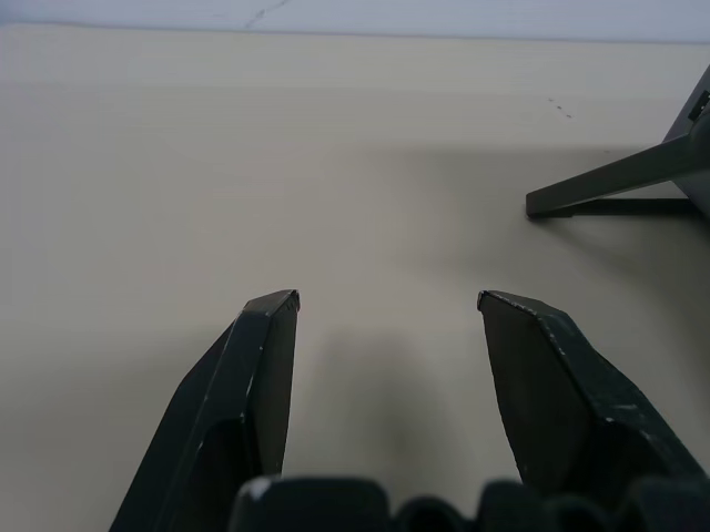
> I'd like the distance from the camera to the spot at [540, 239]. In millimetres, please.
181mm
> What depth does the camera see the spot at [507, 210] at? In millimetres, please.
194mm
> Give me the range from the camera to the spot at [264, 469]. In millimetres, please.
67mm
